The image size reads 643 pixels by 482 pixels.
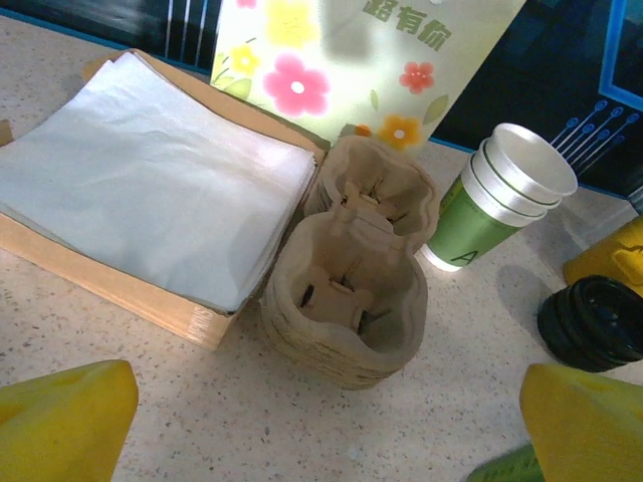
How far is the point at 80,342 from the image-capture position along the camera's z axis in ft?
0.833

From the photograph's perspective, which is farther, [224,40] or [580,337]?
[580,337]

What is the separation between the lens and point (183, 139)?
0.351 meters

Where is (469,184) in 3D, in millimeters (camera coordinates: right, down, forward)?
(136, -51, 357)

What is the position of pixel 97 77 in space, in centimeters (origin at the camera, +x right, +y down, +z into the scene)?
(-19.6, -14.3, 34.0)

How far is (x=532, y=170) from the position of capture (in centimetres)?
36.6

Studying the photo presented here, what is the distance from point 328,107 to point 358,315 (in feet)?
0.645

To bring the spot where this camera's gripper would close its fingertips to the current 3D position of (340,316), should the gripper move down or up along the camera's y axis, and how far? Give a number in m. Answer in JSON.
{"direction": "down", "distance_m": 0.022}

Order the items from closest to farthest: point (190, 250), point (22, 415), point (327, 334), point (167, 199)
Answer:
point (22, 415) < point (327, 334) < point (190, 250) < point (167, 199)

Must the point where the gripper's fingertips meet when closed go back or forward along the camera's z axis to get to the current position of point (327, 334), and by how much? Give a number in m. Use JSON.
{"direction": "forward", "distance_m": 0.134}

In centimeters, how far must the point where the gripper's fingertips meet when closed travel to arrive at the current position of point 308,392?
21.4

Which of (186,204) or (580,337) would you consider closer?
(186,204)

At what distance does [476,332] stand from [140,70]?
0.411 meters

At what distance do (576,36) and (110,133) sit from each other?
58.2cm

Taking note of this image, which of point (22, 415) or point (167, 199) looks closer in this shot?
point (22, 415)

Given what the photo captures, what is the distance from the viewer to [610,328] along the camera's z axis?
38.9cm

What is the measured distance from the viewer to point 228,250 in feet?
0.962

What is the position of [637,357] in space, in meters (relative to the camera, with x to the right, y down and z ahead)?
(0.290, 0.108, 0.355)

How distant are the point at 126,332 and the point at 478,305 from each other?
0.336m

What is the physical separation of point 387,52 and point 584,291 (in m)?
0.301

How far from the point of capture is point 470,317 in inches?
15.78

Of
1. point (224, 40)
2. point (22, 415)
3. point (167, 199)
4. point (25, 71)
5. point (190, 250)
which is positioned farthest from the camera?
point (25, 71)

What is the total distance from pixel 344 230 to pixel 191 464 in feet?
0.597

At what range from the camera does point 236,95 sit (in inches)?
14.88

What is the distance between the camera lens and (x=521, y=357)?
1.288 feet

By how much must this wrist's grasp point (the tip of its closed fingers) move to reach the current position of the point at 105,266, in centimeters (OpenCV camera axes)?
(-13.1, -1.8, 14.1)

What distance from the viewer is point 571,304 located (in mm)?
387
